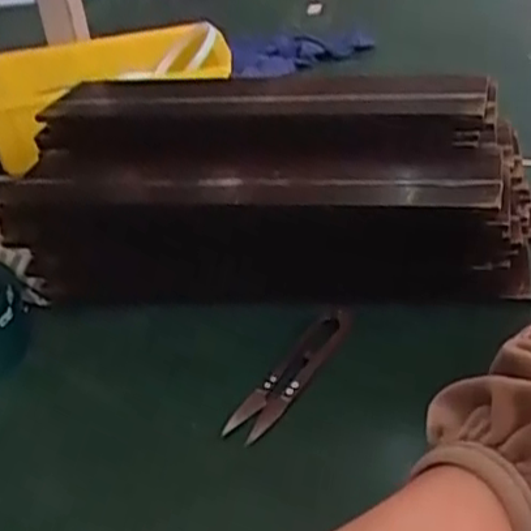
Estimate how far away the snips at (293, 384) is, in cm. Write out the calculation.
Edges: (340, 308), (225, 437)
Physical span ≈ 8.9 cm
Span in pixels = √((340 − 225)² + (437 − 308)²) = 173 px
Focal length ≈ 800 px
Distance = focal length × physical span / span in pixels = 800 × 8.9 / 173 = 41.2 cm
